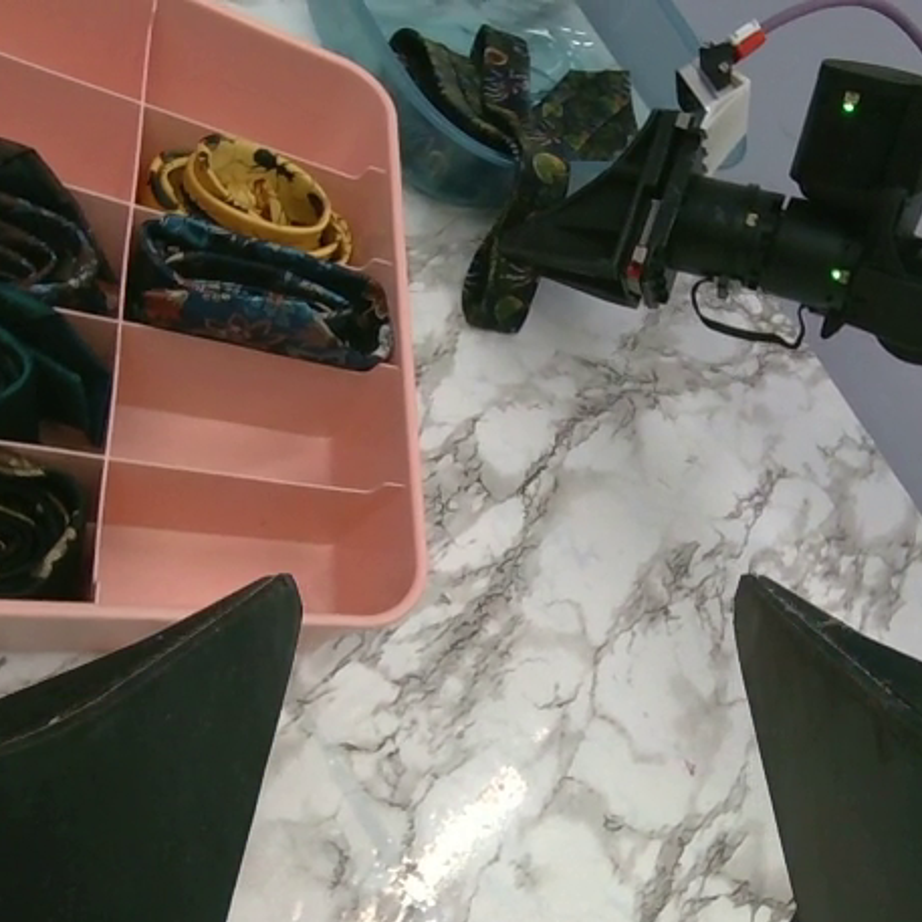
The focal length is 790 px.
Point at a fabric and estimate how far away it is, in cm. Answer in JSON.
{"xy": [303, 311], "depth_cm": 30.9}
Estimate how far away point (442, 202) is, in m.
0.538
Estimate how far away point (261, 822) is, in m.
0.329
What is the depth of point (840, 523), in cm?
66.4
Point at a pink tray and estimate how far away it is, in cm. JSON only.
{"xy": [299, 495], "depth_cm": 33.2}
